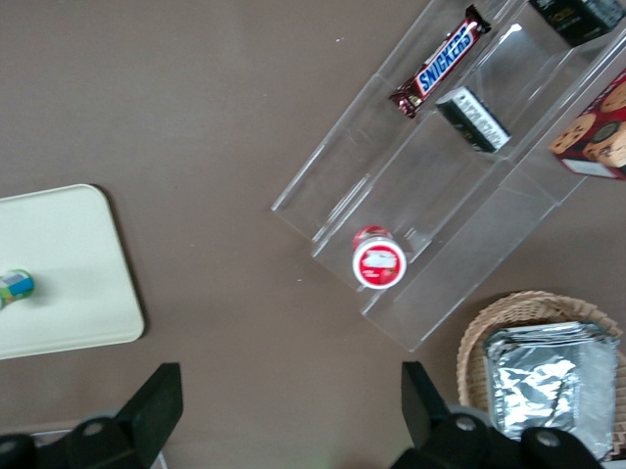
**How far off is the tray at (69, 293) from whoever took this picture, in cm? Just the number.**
62.4

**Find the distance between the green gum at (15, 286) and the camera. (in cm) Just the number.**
59.4

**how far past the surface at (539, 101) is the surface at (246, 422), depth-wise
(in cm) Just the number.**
17.9

